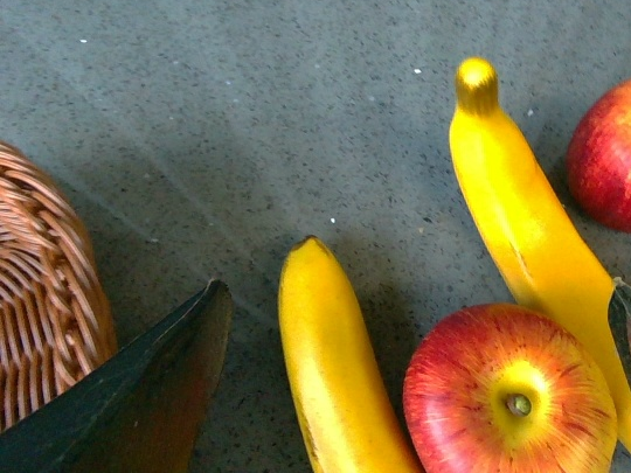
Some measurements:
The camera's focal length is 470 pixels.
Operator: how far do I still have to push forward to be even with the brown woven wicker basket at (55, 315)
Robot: 4.5cm
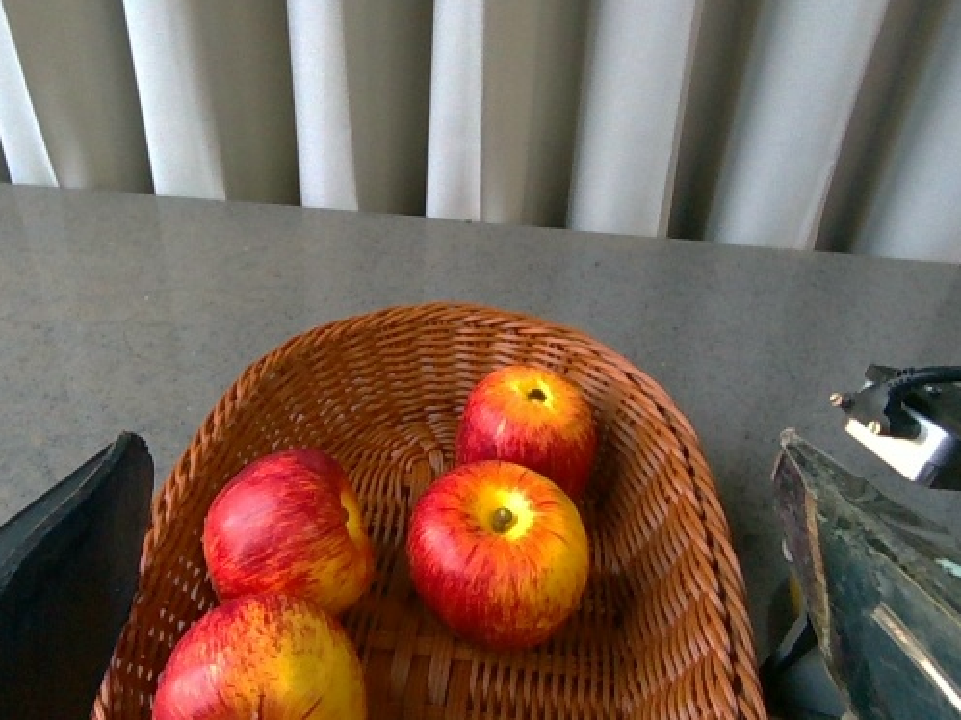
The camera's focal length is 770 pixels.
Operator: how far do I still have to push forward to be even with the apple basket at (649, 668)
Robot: 11.2cm
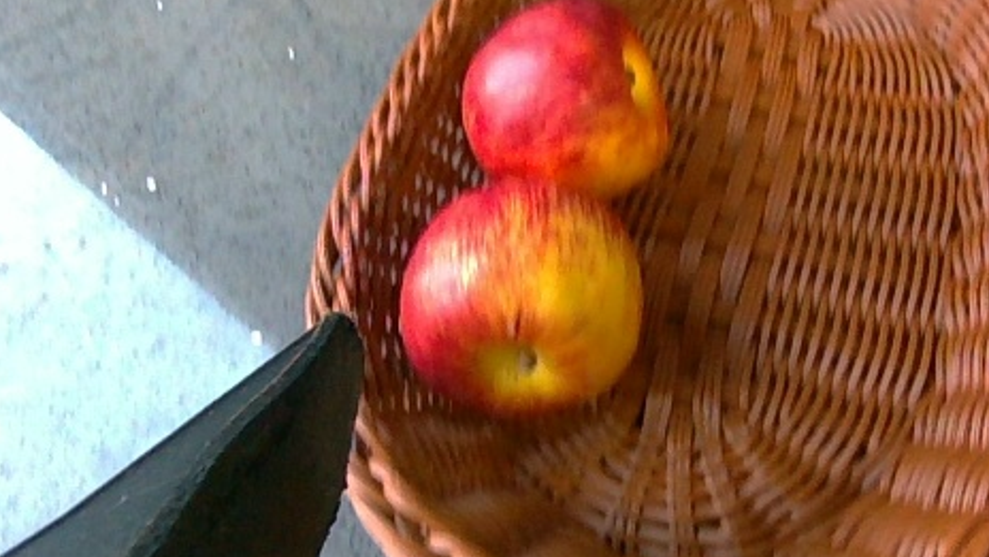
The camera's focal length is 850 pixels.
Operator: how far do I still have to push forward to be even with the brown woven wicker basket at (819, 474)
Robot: 10.3cm
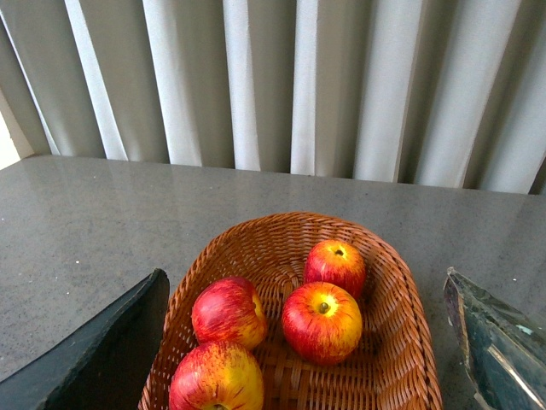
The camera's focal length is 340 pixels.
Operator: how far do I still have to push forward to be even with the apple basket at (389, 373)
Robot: 11.3cm
